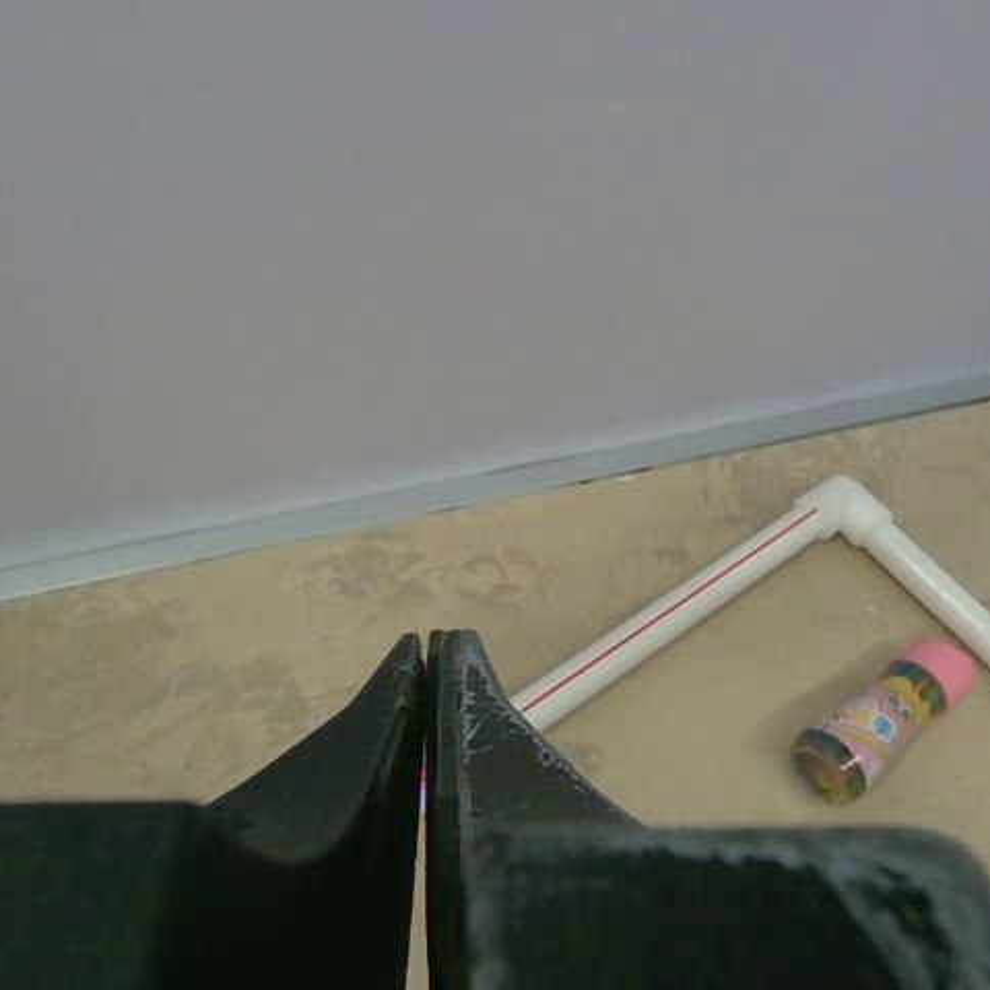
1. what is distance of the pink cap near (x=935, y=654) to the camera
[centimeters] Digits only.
52.5
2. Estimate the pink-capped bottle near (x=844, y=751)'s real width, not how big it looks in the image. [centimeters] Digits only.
3.6
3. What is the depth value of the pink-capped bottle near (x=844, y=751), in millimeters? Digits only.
477
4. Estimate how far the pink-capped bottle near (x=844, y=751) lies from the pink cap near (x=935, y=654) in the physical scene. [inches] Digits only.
3.9
